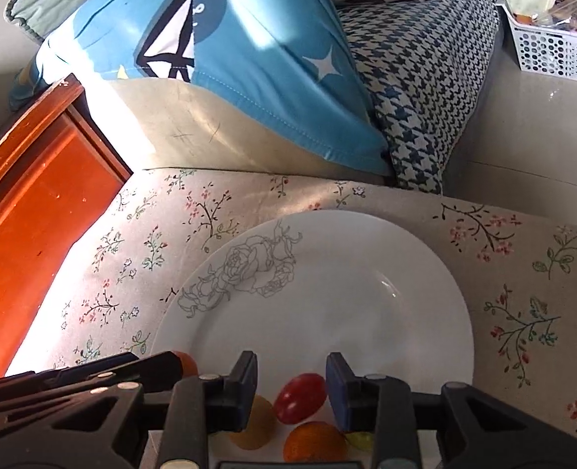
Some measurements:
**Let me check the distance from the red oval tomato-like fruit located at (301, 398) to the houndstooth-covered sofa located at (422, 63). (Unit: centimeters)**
roughly 38.7 centimeters

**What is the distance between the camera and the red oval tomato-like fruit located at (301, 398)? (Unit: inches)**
roughly 6.8 inches

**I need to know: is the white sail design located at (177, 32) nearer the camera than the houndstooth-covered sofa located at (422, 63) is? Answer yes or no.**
yes

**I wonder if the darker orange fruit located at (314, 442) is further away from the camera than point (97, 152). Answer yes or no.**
no

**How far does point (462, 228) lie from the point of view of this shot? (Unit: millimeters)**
roughly 218 millimeters

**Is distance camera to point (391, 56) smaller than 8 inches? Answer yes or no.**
no

